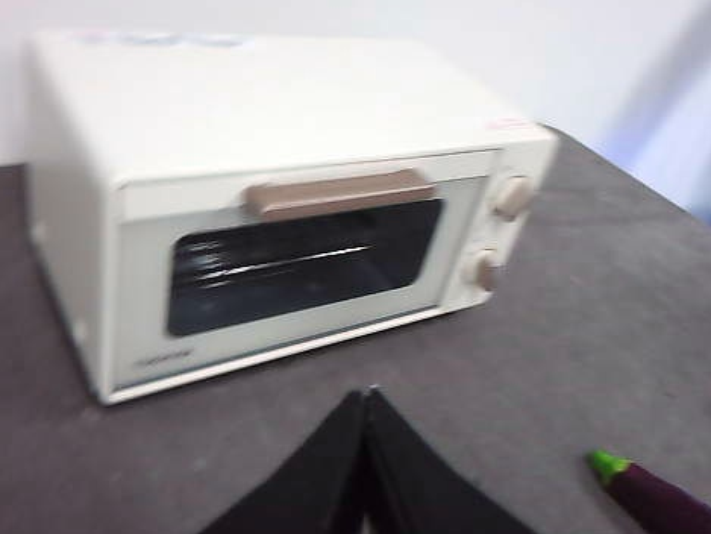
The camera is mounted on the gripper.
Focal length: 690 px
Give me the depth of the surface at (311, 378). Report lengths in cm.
I'd estimate 57.1 centimetres.

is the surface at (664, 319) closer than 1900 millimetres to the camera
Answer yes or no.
Yes.

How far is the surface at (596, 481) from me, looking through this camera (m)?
The surface at (596, 481) sits about 0.544 metres away.

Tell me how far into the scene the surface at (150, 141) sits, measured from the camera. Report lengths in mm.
It's 411 millimetres away.

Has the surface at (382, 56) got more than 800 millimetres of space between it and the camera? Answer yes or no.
No.

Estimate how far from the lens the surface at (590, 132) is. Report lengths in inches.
51.0 inches from the camera.

